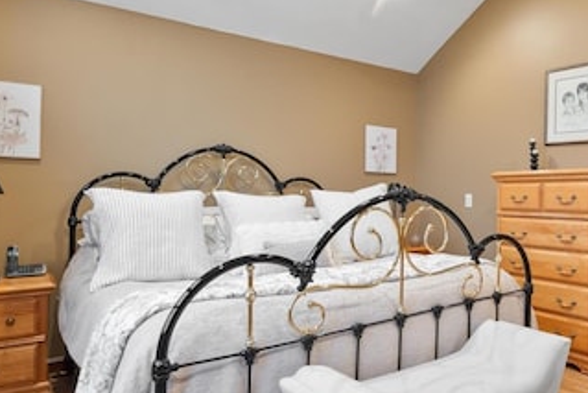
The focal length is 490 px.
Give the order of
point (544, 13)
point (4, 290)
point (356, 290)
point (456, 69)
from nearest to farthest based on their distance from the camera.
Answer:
point (356, 290) → point (4, 290) → point (544, 13) → point (456, 69)

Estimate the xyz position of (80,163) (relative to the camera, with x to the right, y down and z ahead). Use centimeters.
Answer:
(-134, -22, 363)

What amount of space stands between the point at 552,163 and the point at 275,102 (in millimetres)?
2316

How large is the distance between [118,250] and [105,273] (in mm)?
141

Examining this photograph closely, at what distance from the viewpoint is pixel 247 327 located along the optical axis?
176cm

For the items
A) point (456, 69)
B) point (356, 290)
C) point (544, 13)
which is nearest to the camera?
point (356, 290)

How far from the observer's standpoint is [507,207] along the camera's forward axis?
3333mm

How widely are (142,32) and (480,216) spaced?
305cm

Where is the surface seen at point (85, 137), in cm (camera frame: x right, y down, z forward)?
(-131, -39, 365)

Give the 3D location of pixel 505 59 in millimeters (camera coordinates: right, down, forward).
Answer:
(1824, -1173, 3896)

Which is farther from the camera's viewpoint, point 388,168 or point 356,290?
point 388,168

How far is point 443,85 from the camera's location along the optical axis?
4.59 m

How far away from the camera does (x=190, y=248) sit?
9.69ft

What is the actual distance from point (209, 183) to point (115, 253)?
1.28 meters

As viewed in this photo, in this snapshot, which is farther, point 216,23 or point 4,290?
point 216,23

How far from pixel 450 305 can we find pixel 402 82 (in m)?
3.16

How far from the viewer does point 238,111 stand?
4090 mm

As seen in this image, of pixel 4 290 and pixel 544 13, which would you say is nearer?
pixel 4 290

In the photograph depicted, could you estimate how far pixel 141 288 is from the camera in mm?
2509

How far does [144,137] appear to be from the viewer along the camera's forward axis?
379 cm

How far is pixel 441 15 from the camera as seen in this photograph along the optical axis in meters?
4.27

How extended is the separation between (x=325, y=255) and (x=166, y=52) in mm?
1984

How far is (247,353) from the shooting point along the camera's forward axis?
174 cm
